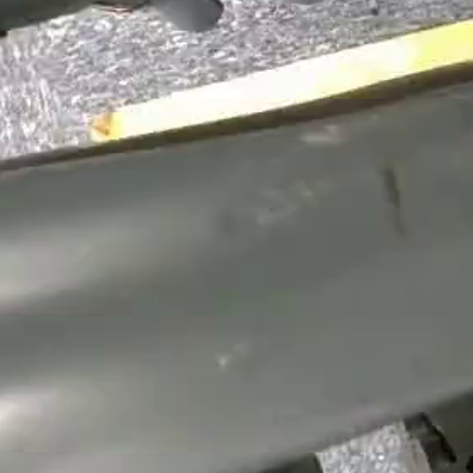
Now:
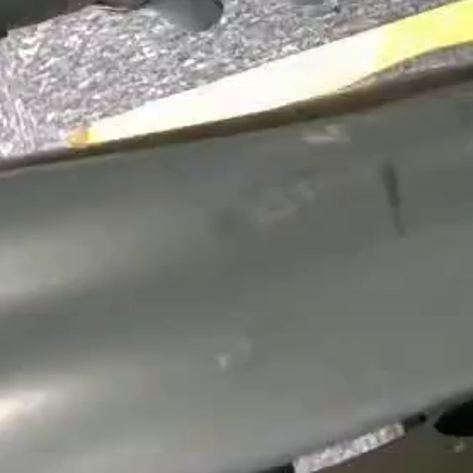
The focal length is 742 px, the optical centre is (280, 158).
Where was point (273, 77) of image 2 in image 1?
[303, 75]
